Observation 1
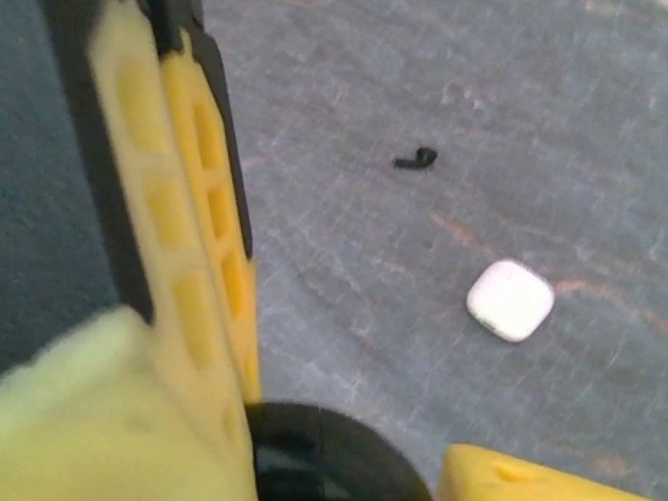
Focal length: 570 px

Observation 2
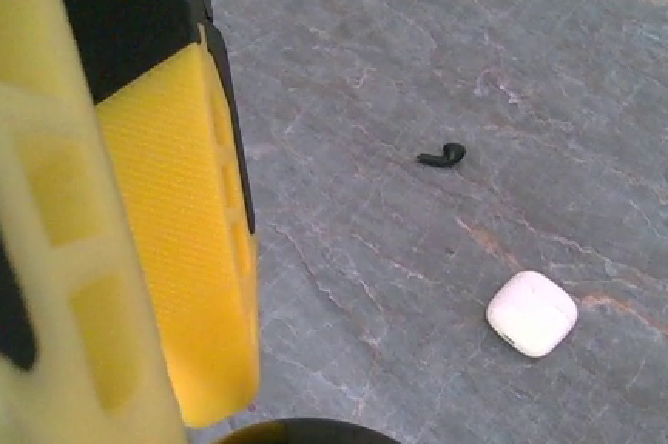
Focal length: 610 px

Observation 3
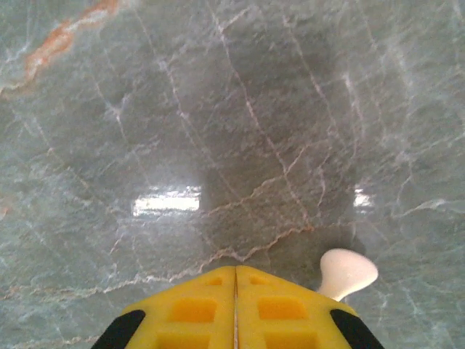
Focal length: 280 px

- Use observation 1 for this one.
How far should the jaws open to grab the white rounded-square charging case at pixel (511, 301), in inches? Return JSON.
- {"estimate_in": 1.8}
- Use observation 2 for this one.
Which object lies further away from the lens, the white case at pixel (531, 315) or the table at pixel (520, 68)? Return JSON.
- {"estimate": "table"}
